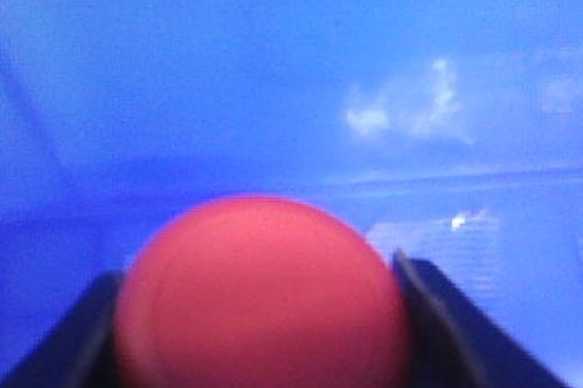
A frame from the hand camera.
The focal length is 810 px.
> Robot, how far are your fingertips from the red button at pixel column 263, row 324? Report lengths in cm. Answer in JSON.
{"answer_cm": 2.5}
